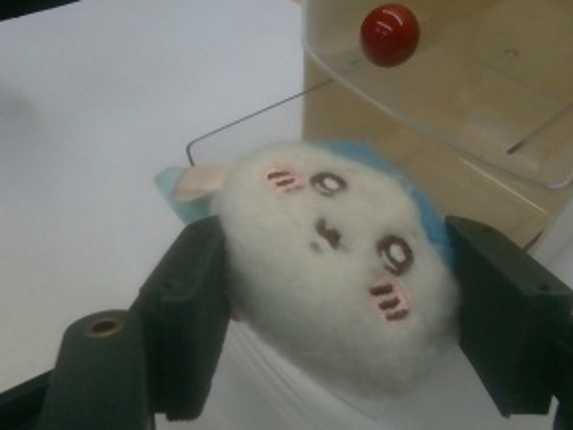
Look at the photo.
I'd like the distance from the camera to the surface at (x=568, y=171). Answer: Maybe 125 mm.
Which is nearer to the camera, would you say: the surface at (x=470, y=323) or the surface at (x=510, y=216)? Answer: The surface at (x=470, y=323), it seems.
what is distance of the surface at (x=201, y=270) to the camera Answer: 75 mm, roughly.
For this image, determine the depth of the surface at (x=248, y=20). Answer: Depth: 455 mm.
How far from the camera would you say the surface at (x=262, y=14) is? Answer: It's roughly 465 mm from the lens.
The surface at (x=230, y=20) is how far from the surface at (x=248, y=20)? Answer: Estimated: 19 mm.
